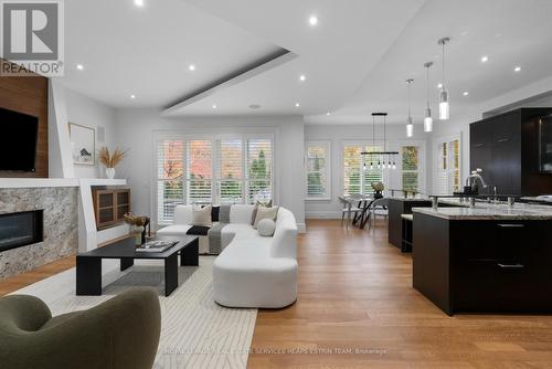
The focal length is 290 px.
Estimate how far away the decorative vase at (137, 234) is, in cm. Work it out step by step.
Endpoints: (137, 225), (137, 246)
True span ≈ 26.1 cm
Span in the image = 246 − 225 = 21 px
Depth = focal length × true span ÷ span in the image = 290 × 26.1 ÷ 21 = 360.4 cm
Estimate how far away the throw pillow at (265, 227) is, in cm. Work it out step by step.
Endpoints: (256, 227), (275, 227)
True span ≈ 27.9 cm
Span in the image = 275 − 256 = 19 px
Depth = focal length × true span ÷ span in the image = 290 × 27.9 ÷ 19 = 425.8 cm
